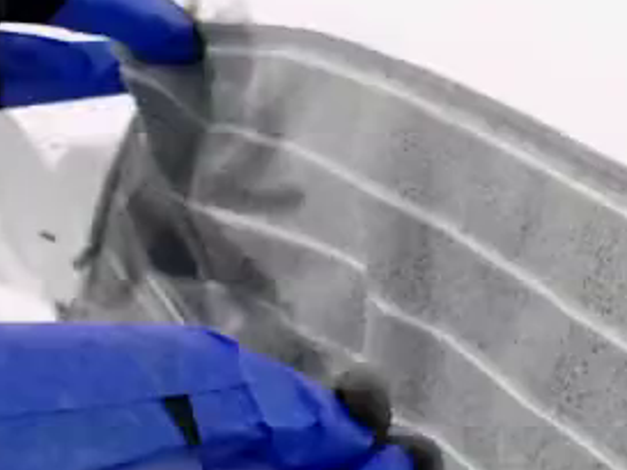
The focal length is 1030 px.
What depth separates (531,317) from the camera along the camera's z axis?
0.233 m

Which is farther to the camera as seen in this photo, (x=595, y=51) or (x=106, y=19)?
(x=106, y=19)

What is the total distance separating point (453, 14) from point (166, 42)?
12.3 cm

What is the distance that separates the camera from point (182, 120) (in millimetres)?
372

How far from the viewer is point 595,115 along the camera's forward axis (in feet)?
0.727

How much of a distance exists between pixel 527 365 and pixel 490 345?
13mm

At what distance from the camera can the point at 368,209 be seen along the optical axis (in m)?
0.286

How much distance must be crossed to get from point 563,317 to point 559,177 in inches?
1.24

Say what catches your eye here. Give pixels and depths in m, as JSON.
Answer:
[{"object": "striped cloth", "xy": [616, 379], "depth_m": 0.211}]

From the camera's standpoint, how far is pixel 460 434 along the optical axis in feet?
0.821

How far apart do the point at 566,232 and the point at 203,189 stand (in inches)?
6.31

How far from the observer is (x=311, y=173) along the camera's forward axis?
12.21 inches

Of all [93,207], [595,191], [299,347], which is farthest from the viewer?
[93,207]

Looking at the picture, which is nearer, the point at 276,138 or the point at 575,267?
the point at 575,267

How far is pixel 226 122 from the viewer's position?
350mm

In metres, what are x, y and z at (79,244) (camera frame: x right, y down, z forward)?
(-0.093, 0.005, 0.445)

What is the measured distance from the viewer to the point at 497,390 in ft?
0.789

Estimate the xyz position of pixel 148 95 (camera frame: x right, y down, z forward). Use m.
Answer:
(-0.057, -0.049, 0.393)
